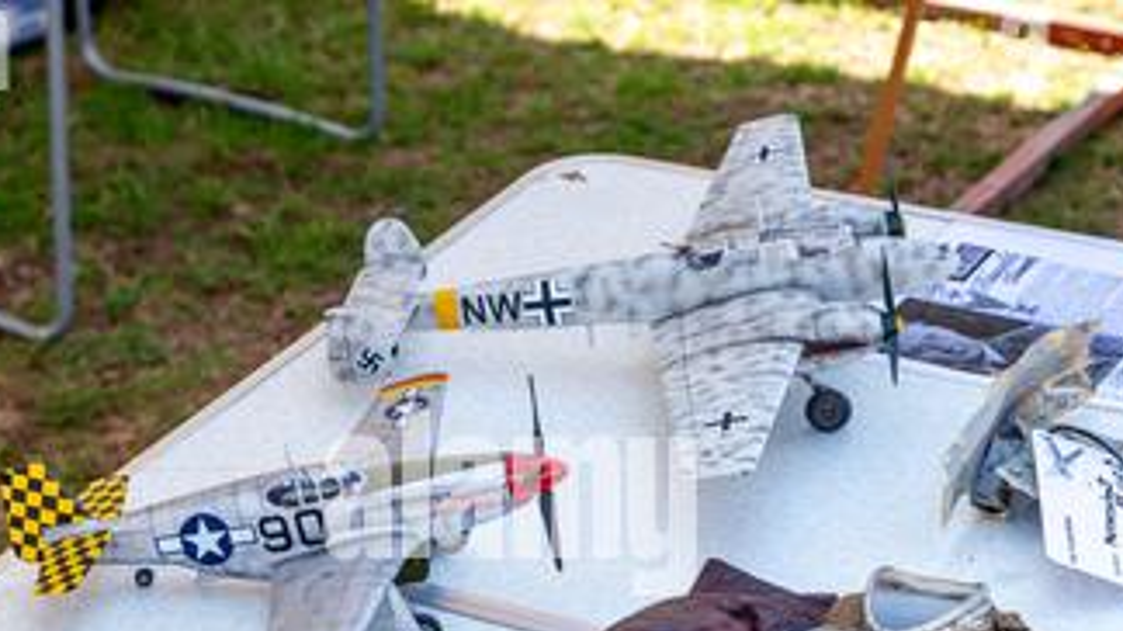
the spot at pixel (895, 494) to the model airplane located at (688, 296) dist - 0.21 m
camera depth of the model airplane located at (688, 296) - 2.00 m
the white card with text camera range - 1.78 m
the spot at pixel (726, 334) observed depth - 1.95 m
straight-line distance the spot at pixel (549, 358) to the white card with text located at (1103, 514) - 0.41 m
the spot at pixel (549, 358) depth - 2.05 m
